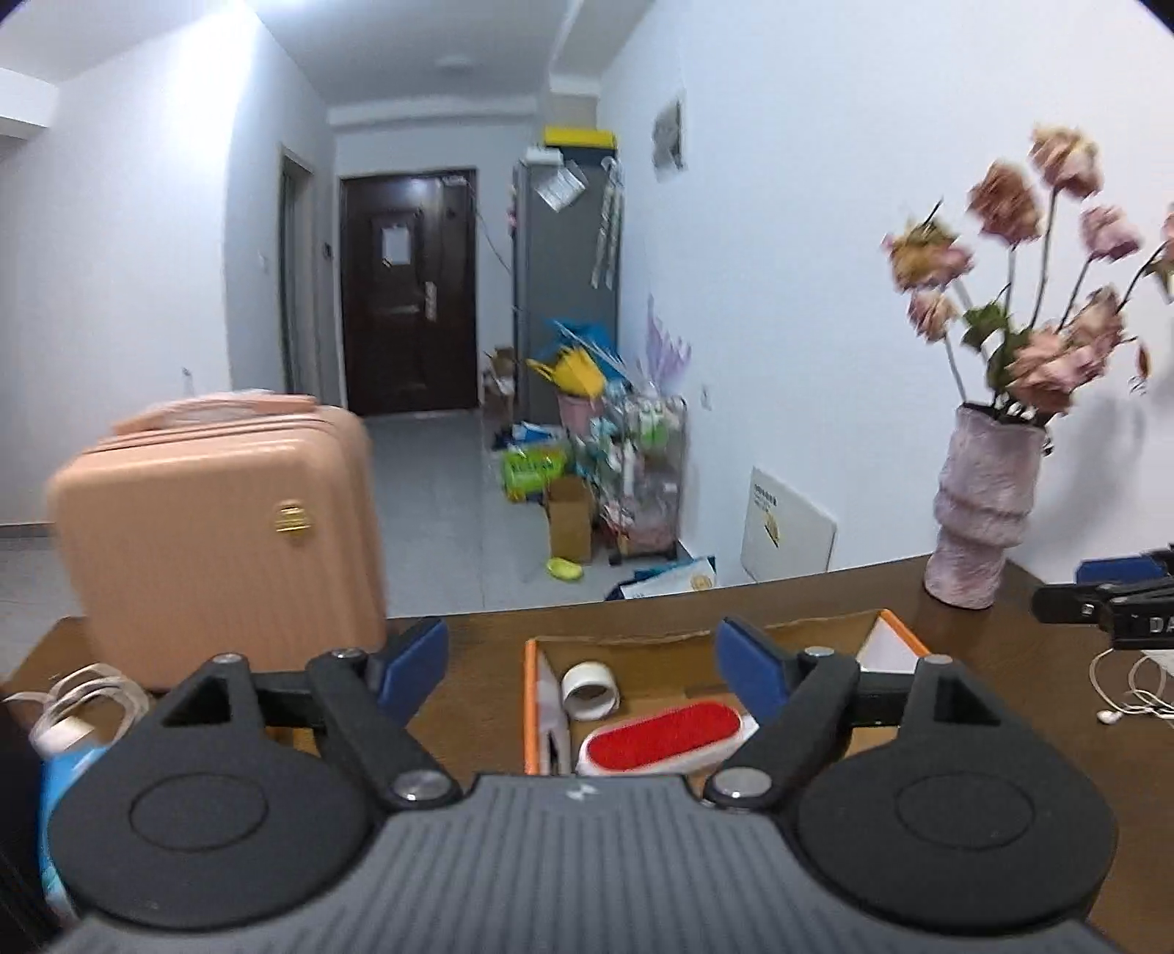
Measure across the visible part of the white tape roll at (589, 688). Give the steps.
Real span ≈ 4.7 cm
Opposite edges: (561, 694), (618, 689)
Span in pixels = √((618 − 561)² + (694 − 689)²) = 57 px
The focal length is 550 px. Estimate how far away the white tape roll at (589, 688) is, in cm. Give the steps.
Depth = focal length × real span / span in pixels = 550 × 4.7 / 57 = 45.4 cm
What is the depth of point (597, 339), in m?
2.58
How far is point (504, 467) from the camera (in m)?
2.80
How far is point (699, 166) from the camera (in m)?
1.70
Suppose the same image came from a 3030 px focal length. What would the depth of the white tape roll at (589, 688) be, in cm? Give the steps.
Depth = focal length × real span / span in pixels = 3030 × 4.7 / 57 = 249.8 cm
